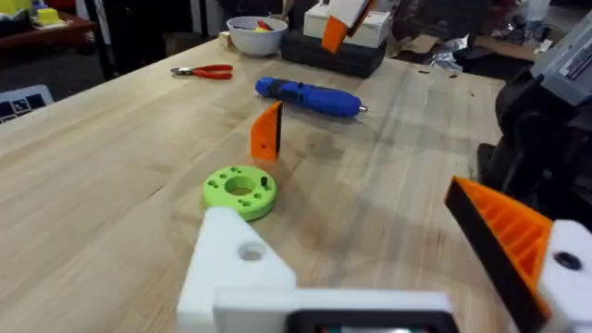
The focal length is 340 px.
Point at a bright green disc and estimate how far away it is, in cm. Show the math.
Pixel: (239, 186)
Edge pixels: (207, 178), (274, 202)
Span in pixels = sqrt((274 - 207)^2 + (202 - 178)^2) = 71 px
True span ≈ 8.9 cm
Depth = focal length * true span / span in pixels = 340 * 8.9 / 71 = 42.6 cm
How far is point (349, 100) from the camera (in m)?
0.590
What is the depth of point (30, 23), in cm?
126.5
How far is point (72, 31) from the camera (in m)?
1.337
